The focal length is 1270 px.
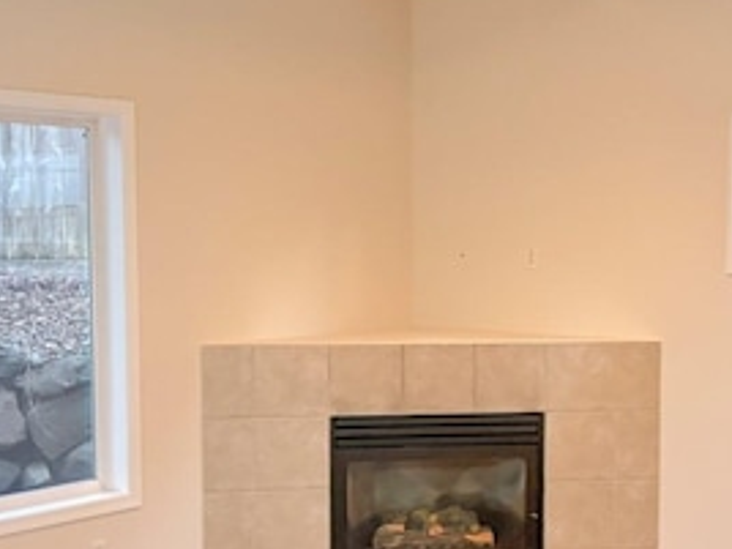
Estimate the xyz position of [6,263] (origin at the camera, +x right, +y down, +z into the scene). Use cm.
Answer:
(-119, -3, 440)

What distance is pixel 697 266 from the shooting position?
482 centimetres

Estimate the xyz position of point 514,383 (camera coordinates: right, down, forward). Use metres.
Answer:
(0.58, 0.43, 4.90)

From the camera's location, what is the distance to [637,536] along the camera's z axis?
16.2 ft

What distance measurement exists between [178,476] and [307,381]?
23.0 inches

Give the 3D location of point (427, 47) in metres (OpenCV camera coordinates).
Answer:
(0.27, -0.98, 5.57)

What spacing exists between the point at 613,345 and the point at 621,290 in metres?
0.25

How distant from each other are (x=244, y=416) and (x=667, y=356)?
1.66 m

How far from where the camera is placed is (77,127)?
4546 mm

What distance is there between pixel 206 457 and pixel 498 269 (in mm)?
1481

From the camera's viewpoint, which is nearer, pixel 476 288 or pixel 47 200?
pixel 47 200

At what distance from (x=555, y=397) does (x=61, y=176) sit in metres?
1.99

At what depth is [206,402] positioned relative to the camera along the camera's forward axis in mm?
4779

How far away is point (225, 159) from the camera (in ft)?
15.9

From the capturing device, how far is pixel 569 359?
4895 mm

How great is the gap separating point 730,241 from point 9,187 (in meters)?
2.58

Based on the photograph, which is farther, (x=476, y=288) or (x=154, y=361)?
(x=476, y=288)

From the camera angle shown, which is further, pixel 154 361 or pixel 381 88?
pixel 381 88

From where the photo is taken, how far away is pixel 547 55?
5.20 metres

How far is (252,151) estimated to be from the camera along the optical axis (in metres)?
4.94

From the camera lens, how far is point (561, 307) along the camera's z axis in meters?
5.19
